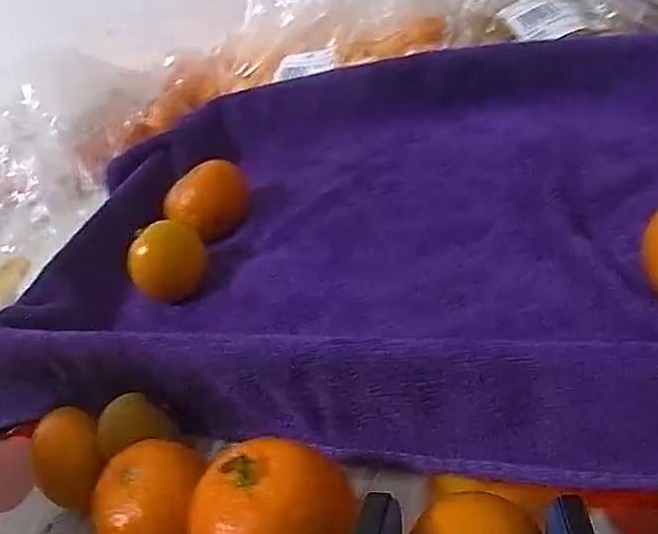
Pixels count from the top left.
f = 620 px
### am i right that the purple towel at (512, 274) is further from camera than point (564, 329)
Yes

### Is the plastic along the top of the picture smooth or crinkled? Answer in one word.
Crinkled

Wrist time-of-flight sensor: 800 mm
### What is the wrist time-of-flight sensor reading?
It reads 800 mm.

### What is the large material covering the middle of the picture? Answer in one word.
Towel

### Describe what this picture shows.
Several orange fruits lie on and in front of a purple cloth, with clear crinkly plastic bags behind it and the tips of a gripper at the bottom edge.

### At what distance from the camera does point (197, 67) appear? Tell me briefly.
I'd say 0.48 m.

